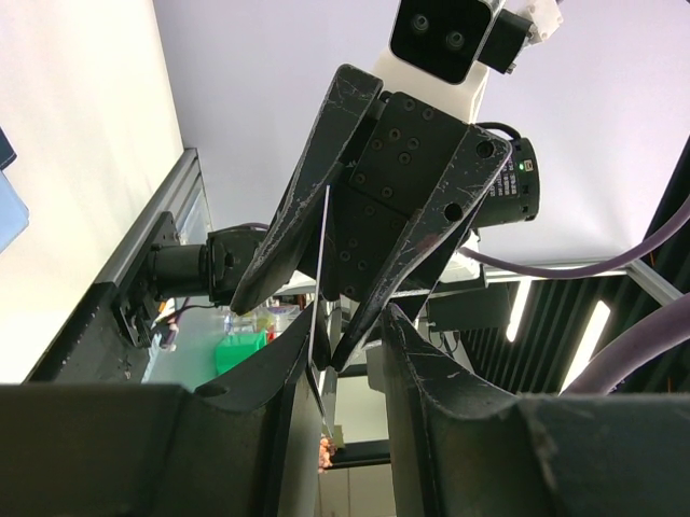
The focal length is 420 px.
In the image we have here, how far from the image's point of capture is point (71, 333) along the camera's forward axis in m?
0.340

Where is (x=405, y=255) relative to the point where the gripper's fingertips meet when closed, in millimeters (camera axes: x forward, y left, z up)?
(16, -21, 20)

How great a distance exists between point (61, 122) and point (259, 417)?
389mm

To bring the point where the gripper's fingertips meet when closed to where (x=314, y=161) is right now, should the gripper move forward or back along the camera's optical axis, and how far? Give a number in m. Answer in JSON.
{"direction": "forward", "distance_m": 0.028}

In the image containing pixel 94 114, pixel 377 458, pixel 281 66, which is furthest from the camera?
pixel 377 458

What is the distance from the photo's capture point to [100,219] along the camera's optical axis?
394 mm

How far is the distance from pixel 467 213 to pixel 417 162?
0.035m

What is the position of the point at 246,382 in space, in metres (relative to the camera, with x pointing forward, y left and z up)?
(0.077, 0.019, -0.023)

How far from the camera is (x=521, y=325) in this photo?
4008mm

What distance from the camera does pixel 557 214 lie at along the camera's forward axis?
86.7 centimetres

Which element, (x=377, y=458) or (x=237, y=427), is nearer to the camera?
(x=237, y=427)

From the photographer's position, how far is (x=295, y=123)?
72.5 cm

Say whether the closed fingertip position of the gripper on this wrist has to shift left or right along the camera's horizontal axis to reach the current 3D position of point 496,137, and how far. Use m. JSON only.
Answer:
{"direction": "right", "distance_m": 0.063}

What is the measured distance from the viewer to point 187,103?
691mm

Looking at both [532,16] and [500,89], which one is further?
[500,89]

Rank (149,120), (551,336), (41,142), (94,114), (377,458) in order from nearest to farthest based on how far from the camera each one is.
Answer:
(41,142) → (94,114) → (149,120) → (551,336) → (377,458)

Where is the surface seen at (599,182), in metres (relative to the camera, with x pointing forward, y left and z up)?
(0.828, -0.495, 0.152)

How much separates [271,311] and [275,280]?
85.9 cm

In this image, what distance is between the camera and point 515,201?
270 mm

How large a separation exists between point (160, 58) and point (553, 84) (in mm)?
623

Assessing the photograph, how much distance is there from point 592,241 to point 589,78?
364 mm

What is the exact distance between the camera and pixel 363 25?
0.644m

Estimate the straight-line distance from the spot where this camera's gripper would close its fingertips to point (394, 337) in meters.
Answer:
0.043

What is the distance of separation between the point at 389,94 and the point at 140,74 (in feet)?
1.433

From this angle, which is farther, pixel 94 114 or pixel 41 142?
pixel 94 114

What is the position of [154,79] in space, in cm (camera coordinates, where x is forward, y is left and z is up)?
(55.4, 26.0, 23.9)

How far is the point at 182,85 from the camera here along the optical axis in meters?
0.673
